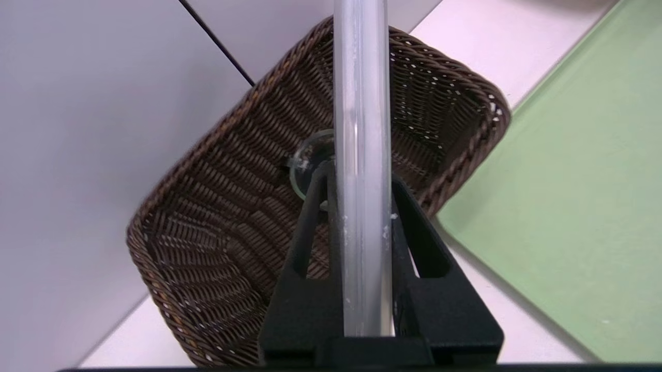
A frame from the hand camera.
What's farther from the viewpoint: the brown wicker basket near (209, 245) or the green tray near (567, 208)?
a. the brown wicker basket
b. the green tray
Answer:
a
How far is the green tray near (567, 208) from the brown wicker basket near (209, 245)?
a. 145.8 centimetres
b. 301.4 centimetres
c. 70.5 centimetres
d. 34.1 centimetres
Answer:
d
